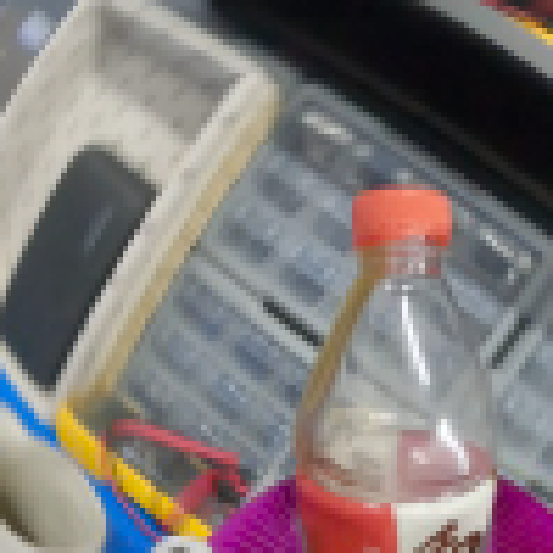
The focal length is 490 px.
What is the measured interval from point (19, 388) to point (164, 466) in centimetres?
15.9

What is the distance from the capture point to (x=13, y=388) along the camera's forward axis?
40.4cm

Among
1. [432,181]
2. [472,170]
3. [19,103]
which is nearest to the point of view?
[432,181]

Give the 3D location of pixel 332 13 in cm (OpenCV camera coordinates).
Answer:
(4.0, -24.5, 40.9)

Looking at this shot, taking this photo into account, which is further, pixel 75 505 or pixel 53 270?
pixel 53 270

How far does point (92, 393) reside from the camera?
1.418 ft

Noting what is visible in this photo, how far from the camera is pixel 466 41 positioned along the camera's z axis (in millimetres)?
278

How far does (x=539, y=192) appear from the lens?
1.679 ft

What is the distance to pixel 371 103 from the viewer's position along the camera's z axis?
58.3 cm

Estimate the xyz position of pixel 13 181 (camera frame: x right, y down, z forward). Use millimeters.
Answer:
(-310, -104, 492)

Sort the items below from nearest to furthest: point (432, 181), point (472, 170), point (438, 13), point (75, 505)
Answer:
point (75, 505) → point (438, 13) → point (432, 181) → point (472, 170)

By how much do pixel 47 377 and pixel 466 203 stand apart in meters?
0.401

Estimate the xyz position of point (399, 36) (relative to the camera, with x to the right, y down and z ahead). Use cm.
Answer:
(9.0, -19.5, 35.2)

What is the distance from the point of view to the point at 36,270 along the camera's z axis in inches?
15.90

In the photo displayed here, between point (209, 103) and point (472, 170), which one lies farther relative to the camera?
point (472, 170)

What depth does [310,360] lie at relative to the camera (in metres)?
0.424

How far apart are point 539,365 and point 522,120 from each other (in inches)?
8.20

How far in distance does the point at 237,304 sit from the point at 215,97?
0.193m

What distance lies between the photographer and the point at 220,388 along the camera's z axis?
0.448m

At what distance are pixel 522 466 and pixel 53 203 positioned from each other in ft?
1.550

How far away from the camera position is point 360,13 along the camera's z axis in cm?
36.4

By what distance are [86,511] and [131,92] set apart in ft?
1.314

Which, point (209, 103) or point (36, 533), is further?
point (209, 103)
